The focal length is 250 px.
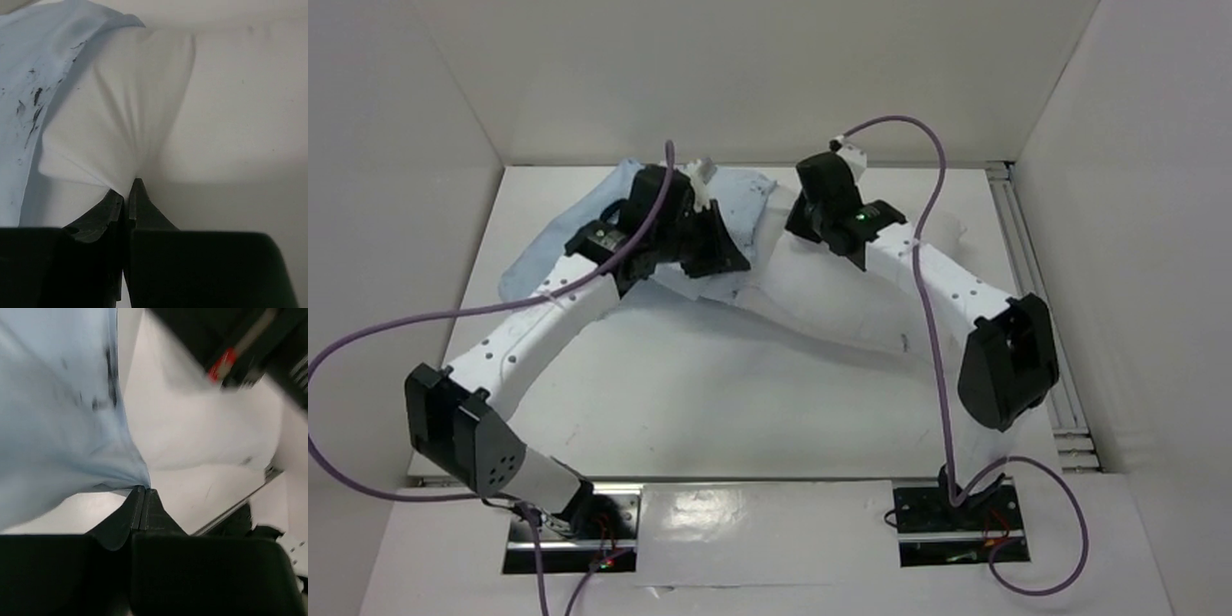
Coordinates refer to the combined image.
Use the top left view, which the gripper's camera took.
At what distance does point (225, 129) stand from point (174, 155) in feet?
0.132

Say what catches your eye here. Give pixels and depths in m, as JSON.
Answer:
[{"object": "pillow", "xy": [121, 109], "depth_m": 0.170}]

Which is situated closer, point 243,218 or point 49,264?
point 49,264

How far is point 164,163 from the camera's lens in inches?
7.27

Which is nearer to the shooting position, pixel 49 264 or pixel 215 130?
pixel 49 264

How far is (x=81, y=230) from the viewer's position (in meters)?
0.074

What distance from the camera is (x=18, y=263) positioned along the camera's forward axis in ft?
0.097

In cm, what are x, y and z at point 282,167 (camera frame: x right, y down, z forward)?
(8.4, 0.9, 16.9)

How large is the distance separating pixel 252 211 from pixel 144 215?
0.335 ft

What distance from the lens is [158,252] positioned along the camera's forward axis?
3.2 centimetres

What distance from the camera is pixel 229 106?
0.185 metres

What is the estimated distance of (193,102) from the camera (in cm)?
19.0

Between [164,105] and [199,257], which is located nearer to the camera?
[199,257]

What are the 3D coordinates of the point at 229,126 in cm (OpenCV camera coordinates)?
(5.2, -1.9, 18.0)

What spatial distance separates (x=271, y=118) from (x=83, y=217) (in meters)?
0.147

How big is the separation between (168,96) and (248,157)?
71 mm

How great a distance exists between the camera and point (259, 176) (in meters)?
0.169

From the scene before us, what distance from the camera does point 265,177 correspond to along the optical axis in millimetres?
168
